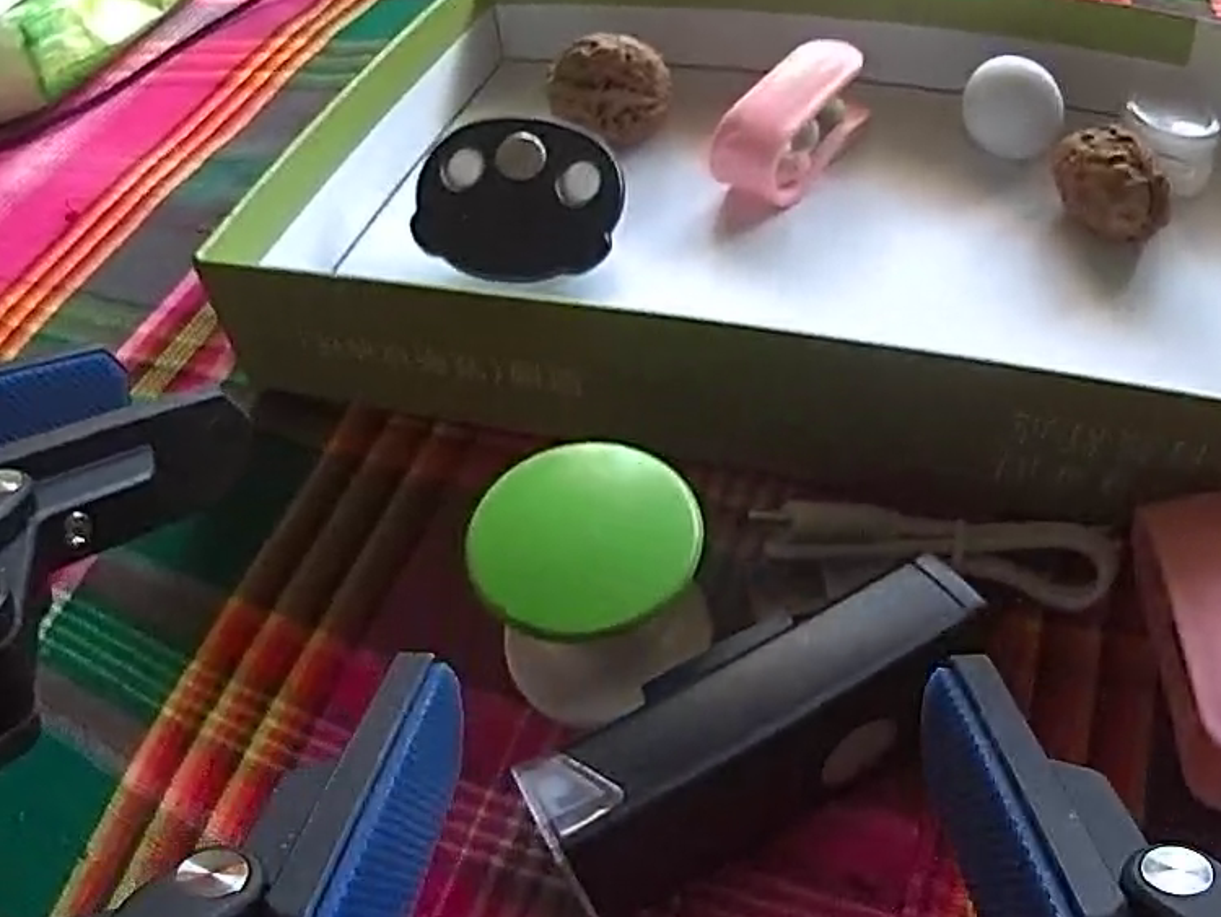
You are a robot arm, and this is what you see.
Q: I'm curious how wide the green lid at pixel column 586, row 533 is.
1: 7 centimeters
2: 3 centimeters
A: 2
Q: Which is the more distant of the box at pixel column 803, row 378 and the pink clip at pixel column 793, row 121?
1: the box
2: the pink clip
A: 2
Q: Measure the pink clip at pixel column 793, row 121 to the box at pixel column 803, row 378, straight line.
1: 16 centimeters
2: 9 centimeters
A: 2
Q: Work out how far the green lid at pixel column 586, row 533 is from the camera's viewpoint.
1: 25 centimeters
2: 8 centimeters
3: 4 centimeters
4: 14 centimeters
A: 4
